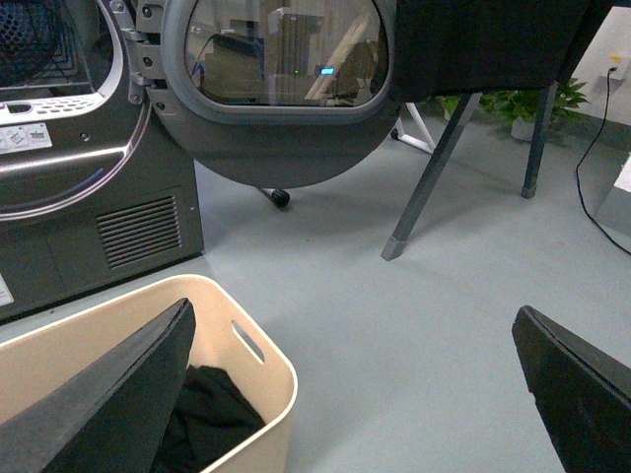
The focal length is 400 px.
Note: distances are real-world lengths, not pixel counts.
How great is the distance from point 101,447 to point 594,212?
1742mm

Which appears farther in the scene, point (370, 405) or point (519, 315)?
point (370, 405)

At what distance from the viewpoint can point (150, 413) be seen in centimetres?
8.0

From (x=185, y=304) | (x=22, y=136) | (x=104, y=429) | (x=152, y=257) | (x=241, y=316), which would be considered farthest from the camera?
(x=152, y=257)

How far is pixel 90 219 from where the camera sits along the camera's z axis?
0.779m

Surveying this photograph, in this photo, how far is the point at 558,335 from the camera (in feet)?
0.280

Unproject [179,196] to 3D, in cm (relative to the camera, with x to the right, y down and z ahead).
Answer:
(-29.0, -9.8, 84.2)

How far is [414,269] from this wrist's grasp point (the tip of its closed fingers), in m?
0.988

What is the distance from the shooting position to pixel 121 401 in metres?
0.069

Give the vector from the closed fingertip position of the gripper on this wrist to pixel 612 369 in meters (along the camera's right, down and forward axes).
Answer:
(0.047, 0.006, -0.026)

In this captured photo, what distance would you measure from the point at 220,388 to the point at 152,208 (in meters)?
0.452

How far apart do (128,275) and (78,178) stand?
239 millimetres

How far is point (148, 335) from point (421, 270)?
1.023m

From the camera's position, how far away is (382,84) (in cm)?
77.4

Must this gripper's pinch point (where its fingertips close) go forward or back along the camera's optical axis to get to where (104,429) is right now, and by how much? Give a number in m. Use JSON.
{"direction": "back", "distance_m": 0.037}

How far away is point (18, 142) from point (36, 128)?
38mm

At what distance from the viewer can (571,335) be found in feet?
0.282

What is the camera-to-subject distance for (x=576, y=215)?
4.641 ft

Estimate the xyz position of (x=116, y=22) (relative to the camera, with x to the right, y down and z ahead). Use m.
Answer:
(-0.313, -0.348, 0.615)

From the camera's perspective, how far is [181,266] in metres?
0.991

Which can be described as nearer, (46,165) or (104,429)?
(104,429)

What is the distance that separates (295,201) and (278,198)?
0.125m

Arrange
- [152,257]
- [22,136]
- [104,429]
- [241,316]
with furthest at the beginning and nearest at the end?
[152,257] → [22,136] → [241,316] → [104,429]

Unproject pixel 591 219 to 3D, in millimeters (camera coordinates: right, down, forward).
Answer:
(988, -83, 1395)

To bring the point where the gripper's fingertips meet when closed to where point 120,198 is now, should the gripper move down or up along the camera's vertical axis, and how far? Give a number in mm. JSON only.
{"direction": "up", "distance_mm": 106}

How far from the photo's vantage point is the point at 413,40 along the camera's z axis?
69.0 cm

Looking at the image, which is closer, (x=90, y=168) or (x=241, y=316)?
(x=241, y=316)
